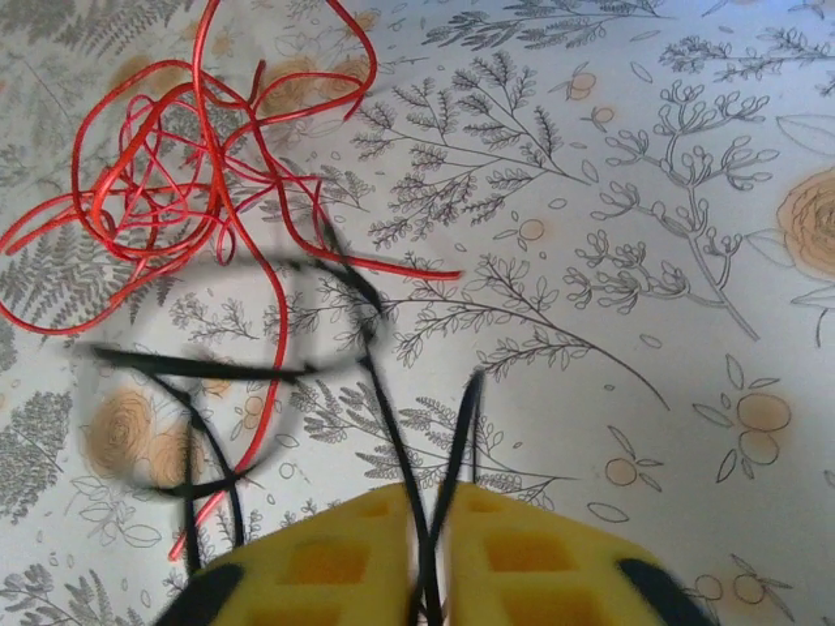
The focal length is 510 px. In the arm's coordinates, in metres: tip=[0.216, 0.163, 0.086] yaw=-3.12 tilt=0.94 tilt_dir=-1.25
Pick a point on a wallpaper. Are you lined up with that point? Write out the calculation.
Wallpaper: at (619, 162)
Where the gripper would land if lowered straight down: (517, 523)
Error right in the picture ≈ 0.051 m
Error up in the picture ≈ 0.122 m
Picture right, in the arm's axes = (cos(yaw), sin(yaw)) = (cos(-3.12), sin(-3.12)) = (-1.000, -0.022)
Picture up, in the arm's axes = (-sin(yaw), cos(yaw)) = (0.022, -1.000)
Move = error right × picture right + error up × picture up = 0.051 × (-1.000, -0.022) + 0.122 × (0.022, -1.000) = (-0.048, -0.123) m
Goal = tip + move = (0.216, 0.163) + (-0.048, -0.123) = (0.168, 0.040) m
Distance to move = √((-0.048)² + (-0.123)²) = 0.132 m
Lined up (within 0.02 m)? 0.132 ≥ 0.02, so no
